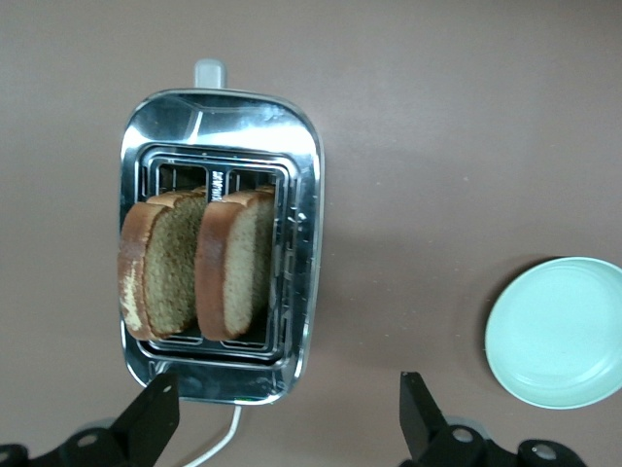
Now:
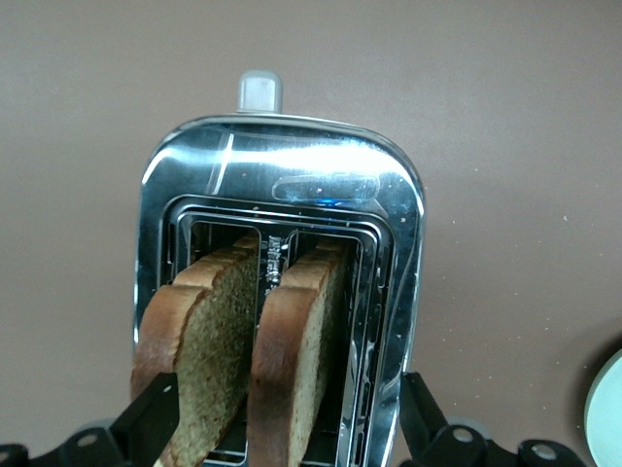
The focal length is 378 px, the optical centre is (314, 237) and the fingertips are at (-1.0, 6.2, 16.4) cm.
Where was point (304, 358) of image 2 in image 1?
[235, 248]
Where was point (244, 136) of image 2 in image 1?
[193, 103]
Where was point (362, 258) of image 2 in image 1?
[278, 187]
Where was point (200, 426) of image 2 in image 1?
[167, 306]
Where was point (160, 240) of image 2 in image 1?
[137, 177]
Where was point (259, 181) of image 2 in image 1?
[204, 133]
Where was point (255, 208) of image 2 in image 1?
[203, 154]
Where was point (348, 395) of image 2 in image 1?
[273, 289]
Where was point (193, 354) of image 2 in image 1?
[160, 249]
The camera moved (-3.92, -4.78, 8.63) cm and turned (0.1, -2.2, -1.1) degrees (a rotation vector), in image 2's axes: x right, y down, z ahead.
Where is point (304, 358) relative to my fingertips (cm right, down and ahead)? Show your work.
Match in image 1: (235, 248)
Lens distortion: small
Without the rotation = (235, 248) rotated by (-0.1, 2.2, 1.1) degrees = (250, 247)
Parallax in y = 247 - 358 = -111 px
Pixels from centre = 247 - 237 = 10 px
Depth = (focal length · move down - pixels from centre · move ahead) / parallax = (378 · (-4.78) - 10 · 8.63) / (-111) = (-1806.84 - 86.3) / (-111) = -1893.14 / (-111) = 17.1 cm
Right of the camera = (x - centre x) · depth / focal length = (304 - 314) · 17.1 / 378 = -0.5 cm
Down from the camera = (y - centre y) · depth / focal length = (358 - 237) · 17.1 / 378 = 5.5 cm
Offset = (right, down, depth) - fingertips = (-0.5, 5.5, 17.1) - (-1.0, 6.2, 16.4) = (0.5, -0.7, 0.7) cm
Between the fingers? maybe
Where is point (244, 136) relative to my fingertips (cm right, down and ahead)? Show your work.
Match in image 1: (193, 103)
Lens distortion: small
Without the rotation = (193, 103) rotated by (-0.1, 2.2, 1.1) degrees = (211, 103)
Parallax in x = 211 - 244 = -33 px
Pixels from centre = 211 - 314 = -103 px
Depth = (focal length · move right - pixels from centre · move ahead) / parallax = (378 · (-3.92) - (-103) · 8.63) / (-33) = (-1481.76 - (-888.89)) / (-33) = -592.87 / (-33) = 18.0 cm
Right of the camera = (x - centre x) · depth / focal length = (244 - 314) · 18.0 / 378 = -3.3 cm
Down from the camera = (y - centre y) · depth / focal length = (136 - 237) · 18.0 / 378 = -4.8 cm
Offset = (right, down, depth) - fingertips = (-3.3, -4.8, 18.0) - (-1.0, 6.2, 16.4) = (-2.3, -11.0, 1.6) cm
Between the fingers? no
